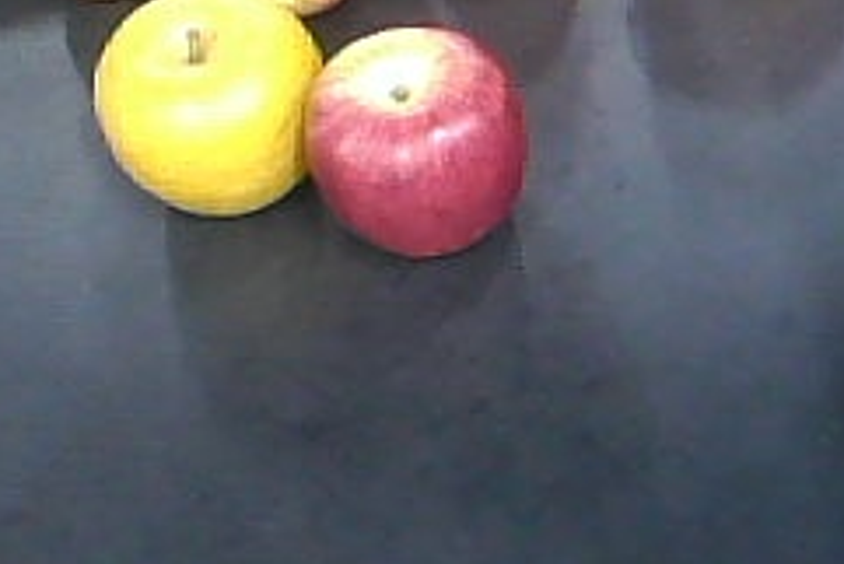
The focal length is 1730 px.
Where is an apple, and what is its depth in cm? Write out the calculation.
Location: (418, 145)
Opposite edges: (416, 29), (416, 257)
Span in pixels = 257 - 29 = 228 px
True span ≈ 7.9 cm
Depth = focal length × true span / span in pixels = 1730 × 7.9 / 228 = 59.9 cm
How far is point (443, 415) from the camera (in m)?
0.59
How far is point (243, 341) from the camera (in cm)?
61.1
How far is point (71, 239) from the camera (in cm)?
64.6
